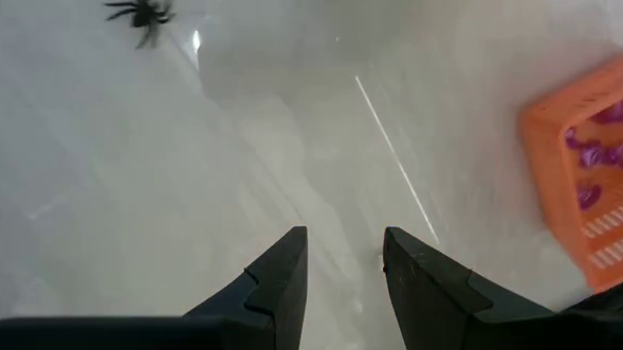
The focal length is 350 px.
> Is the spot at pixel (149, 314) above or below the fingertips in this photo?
below
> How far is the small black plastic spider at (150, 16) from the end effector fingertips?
approx 6.9 in
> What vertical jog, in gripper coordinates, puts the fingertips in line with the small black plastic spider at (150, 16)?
3.1 in up
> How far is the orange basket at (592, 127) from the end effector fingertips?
approx 9.8 in
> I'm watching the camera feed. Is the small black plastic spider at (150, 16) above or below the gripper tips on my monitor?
above
